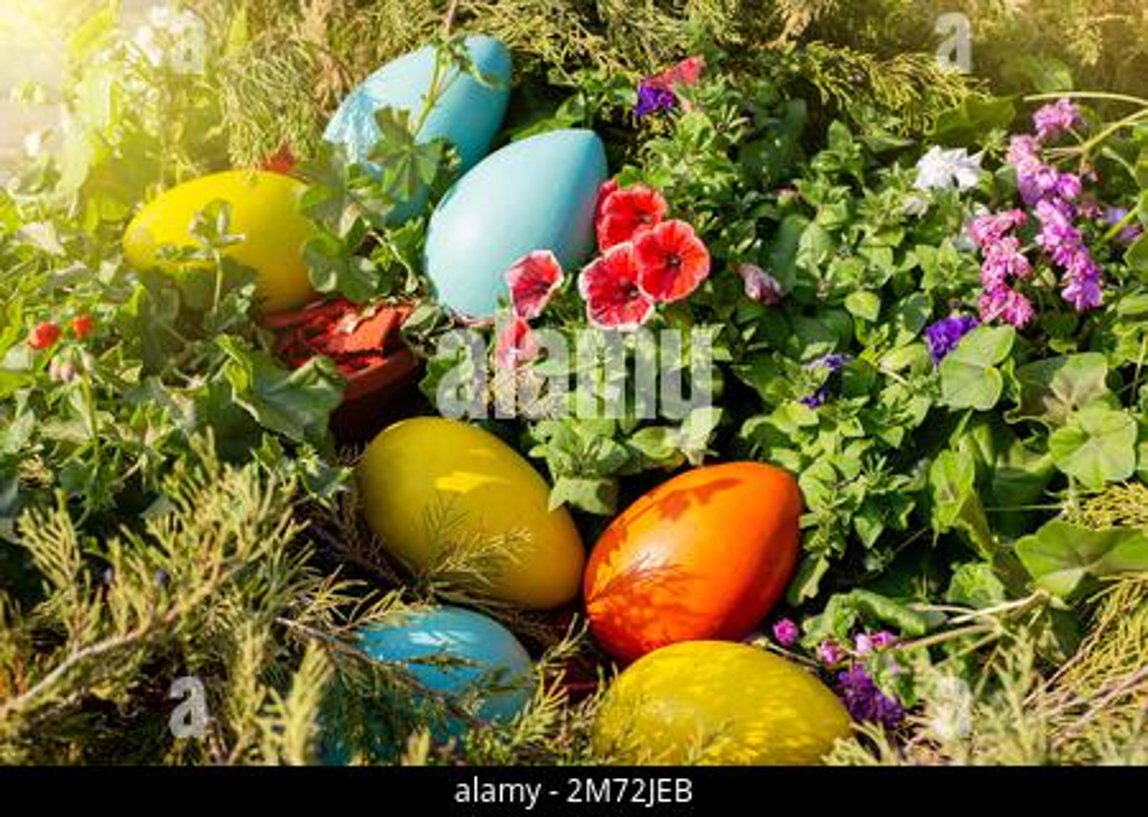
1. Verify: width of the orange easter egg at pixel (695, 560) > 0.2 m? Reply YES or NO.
NO
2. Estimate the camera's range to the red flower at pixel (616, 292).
around 1.47 m
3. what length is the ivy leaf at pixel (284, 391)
around 0.08 m
